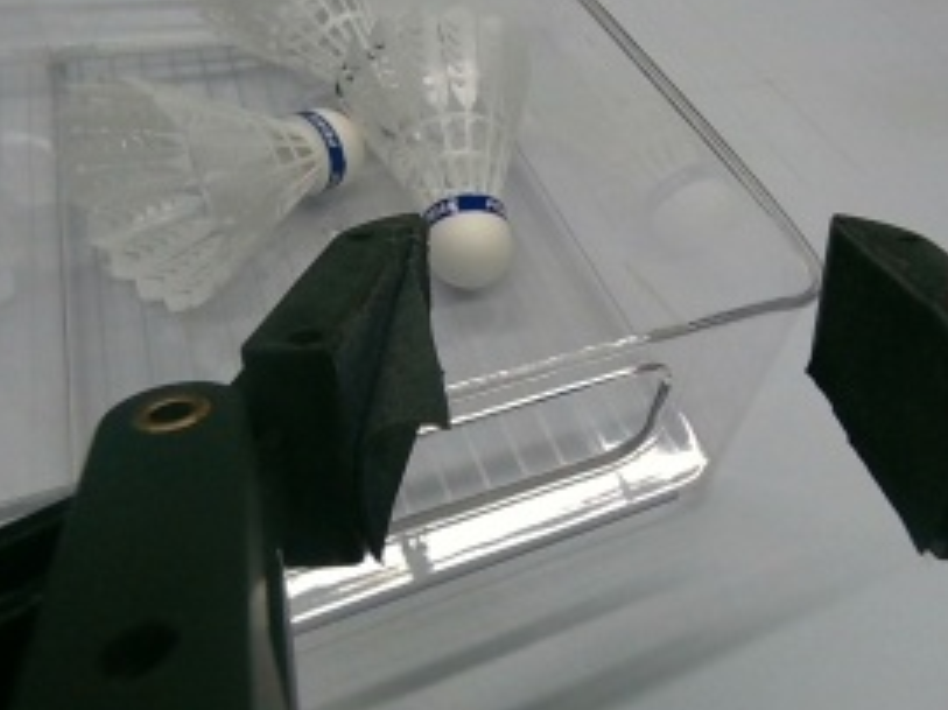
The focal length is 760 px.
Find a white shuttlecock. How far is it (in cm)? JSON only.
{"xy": [187, 173], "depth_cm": 18.9}
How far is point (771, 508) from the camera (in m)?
0.204
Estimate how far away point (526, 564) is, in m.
0.182
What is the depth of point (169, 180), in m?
0.193
